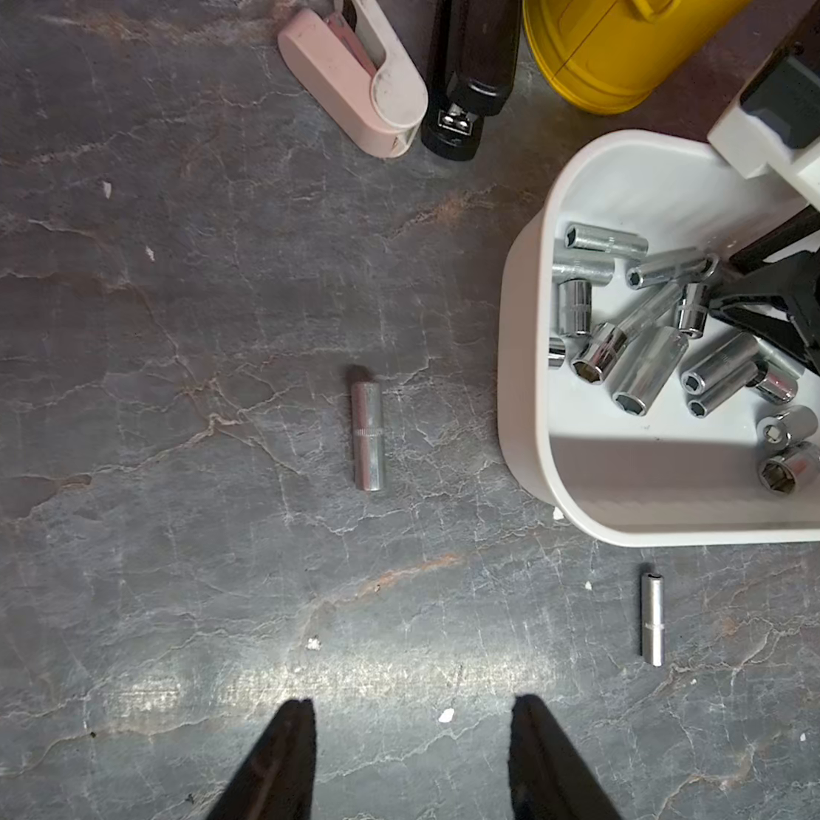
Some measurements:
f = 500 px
How far ahead of the fingertips is the sockets, measured along the gripper's pointing direction? In centimetres, please. About 19.5 centimeters along the axis.
sideways + vertical offset from gripper axis to the storage box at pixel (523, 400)
In centimetres, please. Go 4.8 centimeters to the right and 0.6 centimeters up.
Is the sockets left or right of the gripper, and by how much? In centimetres, please. Should be 12.7 centimeters to the right.
Is the thin socket sitting left or right of the fingertips? I'm going with right.
how far do I still have to push forward to be even with the storage box
In centimetres, please. That'd be 13.5 centimeters.
